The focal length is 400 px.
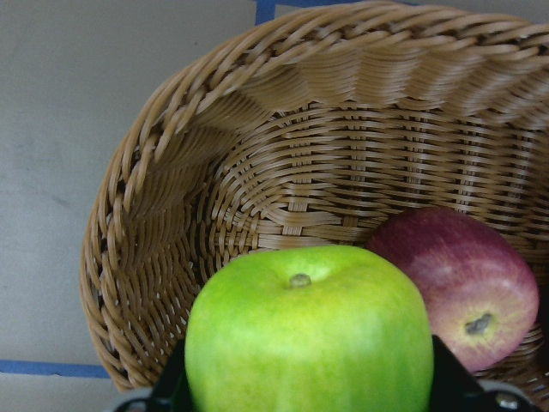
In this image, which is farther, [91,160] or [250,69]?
[91,160]

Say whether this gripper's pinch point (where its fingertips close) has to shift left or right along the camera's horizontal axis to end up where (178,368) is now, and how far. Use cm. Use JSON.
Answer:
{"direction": "left", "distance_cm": 4.3}

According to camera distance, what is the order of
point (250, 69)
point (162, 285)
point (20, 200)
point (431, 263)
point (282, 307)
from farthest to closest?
point (20, 200)
point (162, 285)
point (431, 263)
point (250, 69)
point (282, 307)

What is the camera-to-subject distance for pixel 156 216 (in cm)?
18.5

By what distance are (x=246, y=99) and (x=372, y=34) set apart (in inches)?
2.28

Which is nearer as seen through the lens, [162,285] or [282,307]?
[282,307]

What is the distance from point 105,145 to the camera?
22.0 cm

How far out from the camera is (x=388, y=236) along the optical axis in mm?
203

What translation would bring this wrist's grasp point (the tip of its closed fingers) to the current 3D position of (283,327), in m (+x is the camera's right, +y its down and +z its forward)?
(-0.010, -0.021, -0.039)

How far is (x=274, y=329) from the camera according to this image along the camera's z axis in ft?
0.398

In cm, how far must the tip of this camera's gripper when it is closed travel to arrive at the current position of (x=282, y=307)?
4.3

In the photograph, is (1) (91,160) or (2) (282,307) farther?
(1) (91,160)

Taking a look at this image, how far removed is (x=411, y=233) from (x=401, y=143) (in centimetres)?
5.2

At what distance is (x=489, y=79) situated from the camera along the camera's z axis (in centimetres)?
17.7

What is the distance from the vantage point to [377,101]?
0.673 ft

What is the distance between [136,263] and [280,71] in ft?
0.344

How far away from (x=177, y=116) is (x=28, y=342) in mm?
197

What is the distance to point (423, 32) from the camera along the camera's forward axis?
0.488ft

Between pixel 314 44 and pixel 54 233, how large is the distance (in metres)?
0.183

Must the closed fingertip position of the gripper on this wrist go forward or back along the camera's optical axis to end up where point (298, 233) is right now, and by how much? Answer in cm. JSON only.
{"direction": "forward", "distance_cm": 6.4}

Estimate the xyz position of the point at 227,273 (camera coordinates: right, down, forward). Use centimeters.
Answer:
(-1.8, 2.5, 14.9)

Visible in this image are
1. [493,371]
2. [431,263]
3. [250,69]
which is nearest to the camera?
[250,69]

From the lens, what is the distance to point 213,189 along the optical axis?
0.707 ft

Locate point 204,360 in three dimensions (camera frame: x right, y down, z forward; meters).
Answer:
(-0.022, 0.048, 0.126)

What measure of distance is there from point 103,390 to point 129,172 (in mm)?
184

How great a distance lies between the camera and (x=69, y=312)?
24.7cm

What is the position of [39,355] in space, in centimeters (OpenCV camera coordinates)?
(-15.1, 9.5, 25.4)
